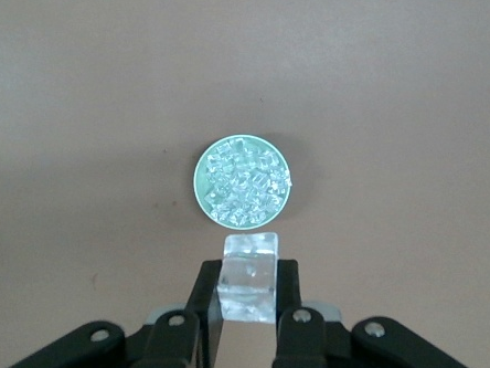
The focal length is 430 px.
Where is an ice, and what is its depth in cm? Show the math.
Position in the image: (248, 270)
Edges: (245, 321), (249, 233)
Size in the image = √((249 - 245)² + (321 - 233)²) = 88 px
Real size ≈ 3.3 cm
Distance from the camera = focal length · real size / size in the image = 430 · 3.3 / 88 = 16.1 cm
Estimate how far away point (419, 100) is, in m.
0.64
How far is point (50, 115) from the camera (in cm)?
62.5
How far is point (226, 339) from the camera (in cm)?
67.3
